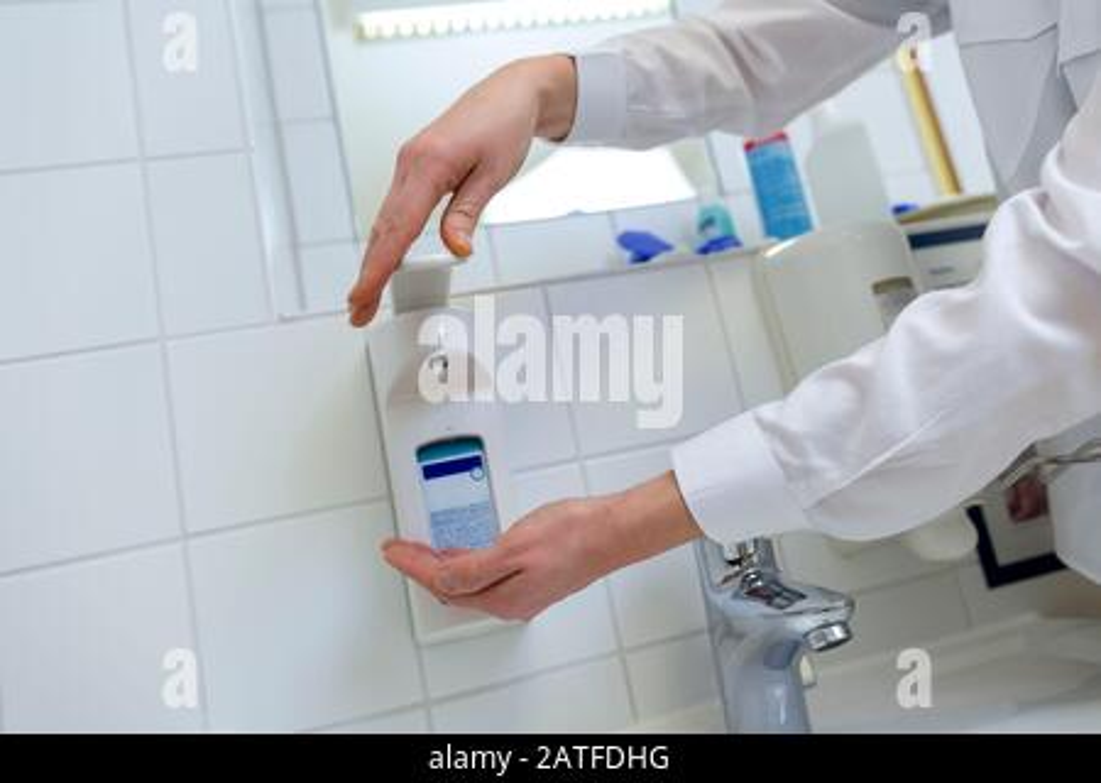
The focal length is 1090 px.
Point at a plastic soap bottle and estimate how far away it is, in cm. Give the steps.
Position in the image: (845, 170)
Edges: (823, 103), (860, 221)
Apparent span = √((860 - 823)² + (221 - 103)²) = 124 px
True span ≈ 12.1 cm
Distance = focal length · true span / apparent span = 1090 · 12.1 / 124 = 106.4 cm
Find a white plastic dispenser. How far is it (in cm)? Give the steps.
Position in the image: (441, 434)
Edges: (422, 258), (461, 634)
Apparent span = √((461 - 422)² + (634 - 258)²) = 378 px
True span ≈ 29.3 cm
Distance = focal length · true span / apparent span = 1090 · 29.3 / 378 = 84.5 cm
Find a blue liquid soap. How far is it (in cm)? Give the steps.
Position in the image: (779, 187)
Edges: (767, 138), (791, 236)
Apparent span = √((791 - 767)² + (236 - 138)²) = 101 px
True span ≈ 9.6 cm
Distance = focal length · true span / apparent span = 1090 · 9.6 / 101 = 103.6 cm
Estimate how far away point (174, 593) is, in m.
0.832
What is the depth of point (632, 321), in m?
0.957
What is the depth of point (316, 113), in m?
1.008
